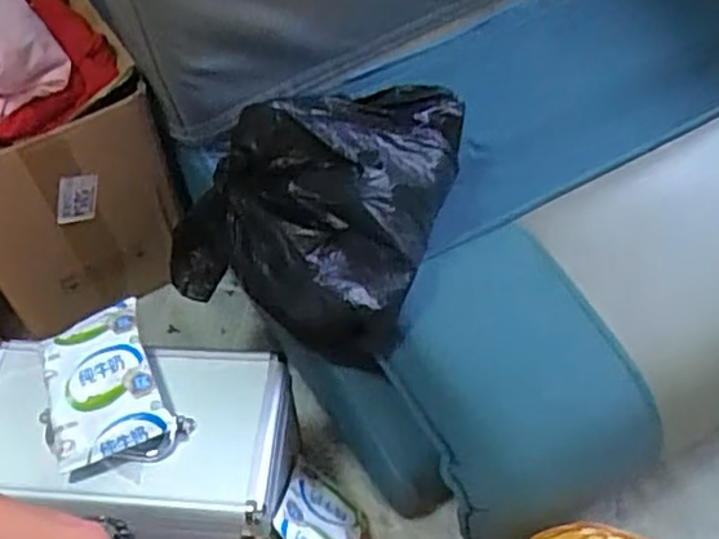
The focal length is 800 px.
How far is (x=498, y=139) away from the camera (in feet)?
3.037

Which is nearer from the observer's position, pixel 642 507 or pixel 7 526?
pixel 7 526

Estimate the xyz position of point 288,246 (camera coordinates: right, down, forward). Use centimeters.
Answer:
(-6.0, -1.9, 67.1)

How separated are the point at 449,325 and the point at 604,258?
181 mm

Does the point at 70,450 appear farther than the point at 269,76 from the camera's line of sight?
No

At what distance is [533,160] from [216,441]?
0.476 metres

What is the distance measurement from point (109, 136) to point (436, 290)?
0.369 m

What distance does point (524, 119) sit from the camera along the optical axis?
3.102ft

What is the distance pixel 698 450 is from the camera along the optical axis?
31.43 inches

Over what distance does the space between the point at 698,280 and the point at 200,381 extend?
484mm

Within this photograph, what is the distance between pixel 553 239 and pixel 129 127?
1.445ft

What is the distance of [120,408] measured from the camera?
657 mm

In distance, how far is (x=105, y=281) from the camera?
962mm

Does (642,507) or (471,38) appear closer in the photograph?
(642,507)

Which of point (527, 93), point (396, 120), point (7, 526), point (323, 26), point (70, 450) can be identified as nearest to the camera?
point (7, 526)

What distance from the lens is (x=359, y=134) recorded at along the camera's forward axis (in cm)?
72.8

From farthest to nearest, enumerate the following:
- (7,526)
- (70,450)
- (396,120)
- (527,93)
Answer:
(527,93), (396,120), (70,450), (7,526)

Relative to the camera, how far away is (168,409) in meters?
0.668

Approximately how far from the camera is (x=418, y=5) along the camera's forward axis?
2.948ft

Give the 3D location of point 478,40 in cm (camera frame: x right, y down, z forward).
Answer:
(14.3, -27.8, 98.3)

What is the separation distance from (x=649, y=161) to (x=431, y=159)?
23.4 cm

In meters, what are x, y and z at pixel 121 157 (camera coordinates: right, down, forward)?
(-0.253, -0.119, 0.842)

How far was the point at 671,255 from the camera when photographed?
79.7 cm
